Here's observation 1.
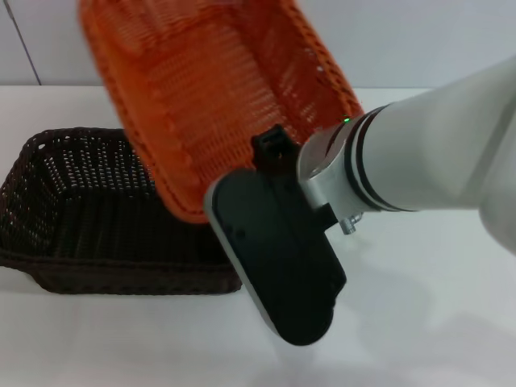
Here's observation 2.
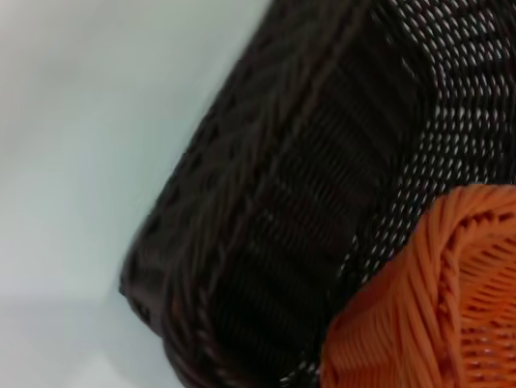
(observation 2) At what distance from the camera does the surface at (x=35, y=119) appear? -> From the lens, the surface at (x=35, y=119) is about 10.3 inches away.
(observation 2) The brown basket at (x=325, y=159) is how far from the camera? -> The brown basket at (x=325, y=159) sits 14.5 inches from the camera.
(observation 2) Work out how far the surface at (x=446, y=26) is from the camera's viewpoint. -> From the lens, the surface at (x=446, y=26) is about 15.4 inches away.
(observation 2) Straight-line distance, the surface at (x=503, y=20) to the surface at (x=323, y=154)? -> Taking depth into account, the surface at (x=503, y=20) and the surface at (x=323, y=154) are 5.5 inches apart.
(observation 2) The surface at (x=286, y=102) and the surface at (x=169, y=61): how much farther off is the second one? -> Along the depth axis, the surface at (x=169, y=61) lies beyond the surface at (x=286, y=102) by 3.1 inches.
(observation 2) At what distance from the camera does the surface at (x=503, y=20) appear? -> The photo places the surface at (x=503, y=20) at a depth of 14.6 inches.
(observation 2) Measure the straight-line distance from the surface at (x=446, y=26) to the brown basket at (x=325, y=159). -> The distance from the surface at (x=446, y=26) to the brown basket at (x=325, y=159) is 4.8 inches.
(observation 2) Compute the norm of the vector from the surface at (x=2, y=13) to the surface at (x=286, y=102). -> The distance of the surface at (x=2, y=13) from the surface at (x=286, y=102) is about 5.1 inches.
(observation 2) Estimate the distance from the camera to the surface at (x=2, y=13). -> The estimated depth of the surface at (x=2, y=13) from the camera is 9.9 inches.
